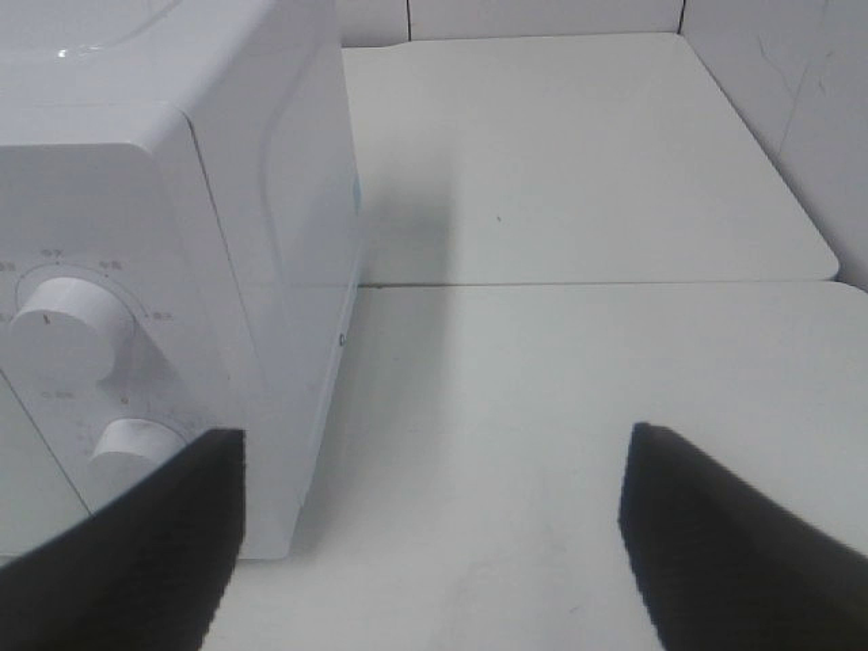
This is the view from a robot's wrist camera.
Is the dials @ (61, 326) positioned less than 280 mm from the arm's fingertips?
yep

